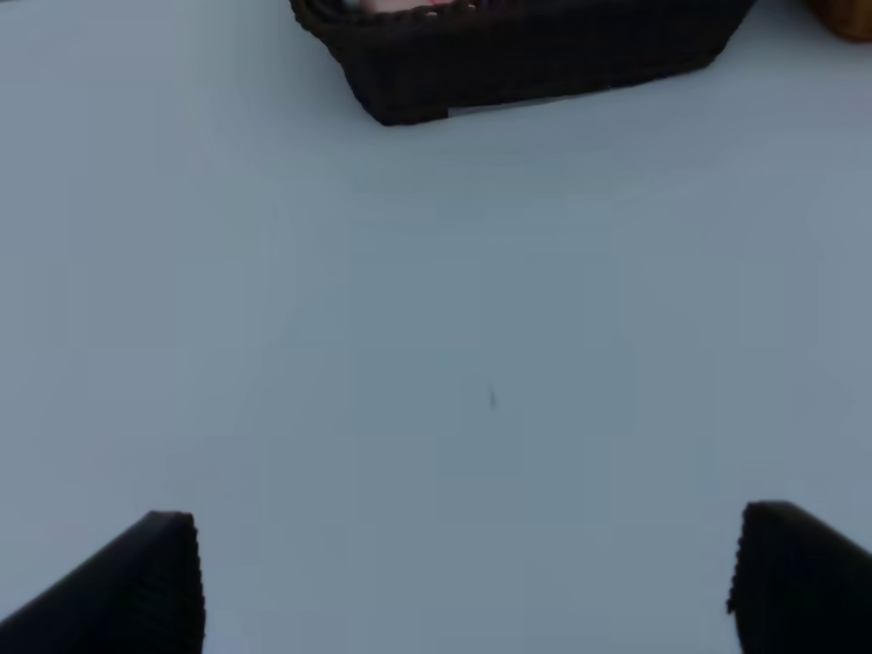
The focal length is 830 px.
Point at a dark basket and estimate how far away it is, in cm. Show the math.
Location: (547, 61)
Opposite edges: (338, 63), (710, 63)
Size in the image = 710 - 338 = 372 px
True size ≈ 24.1 cm
Distance = focal length * true size / size in the image = 830 * 24.1 / 372 = 53.8 cm
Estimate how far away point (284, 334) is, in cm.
47.0
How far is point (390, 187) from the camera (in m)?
0.518
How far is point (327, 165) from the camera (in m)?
0.525
